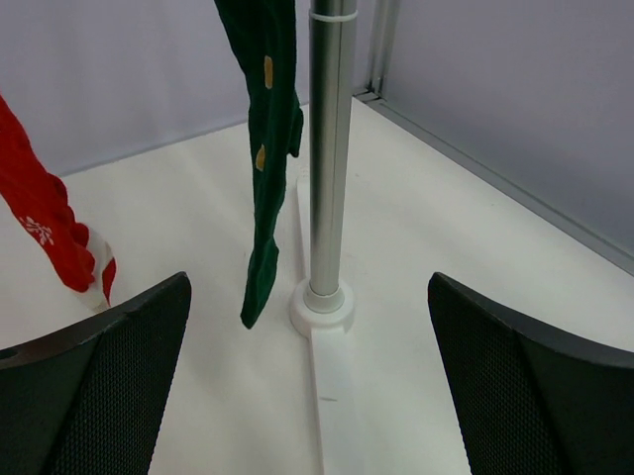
Operator: If a gradient fades the image to black at its top edge, which of the Santa sock at (36, 197) or the dark green sock at (248, 27) would be dimmed more?
Robot: The dark green sock
Operator: If the Santa sock at (36, 197) slid steadily leftward across the picture while the dark green sock at (248, 27) stayed put, would their side-to-side gap shrink at first?
Robot: No
